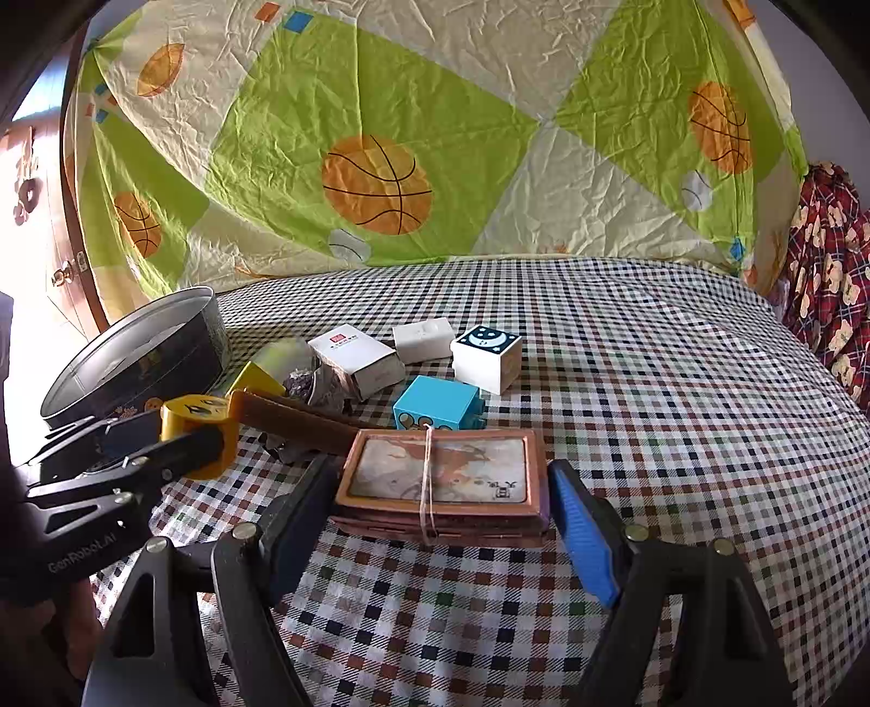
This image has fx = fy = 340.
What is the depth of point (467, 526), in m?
0.10
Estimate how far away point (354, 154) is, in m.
0.37
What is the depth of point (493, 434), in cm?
11.8
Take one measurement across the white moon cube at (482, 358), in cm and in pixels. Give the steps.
True size ≈ 5.0 cm
Endpoints: (450, 350), (520, 368)
Apparent size = √((520 - 450)² + (368 - 350)²) = 72 px
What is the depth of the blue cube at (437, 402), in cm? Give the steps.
True size ≈ 4.8 cm
Endpoints: (396, 402), (484, 403)
Apparent size = √((484 - 396)² + (403 - 402)²) = 88 px
Distance from the camera = focal length · true size / apparent size = 340 · 4.8 / 88 = 18.5 cm
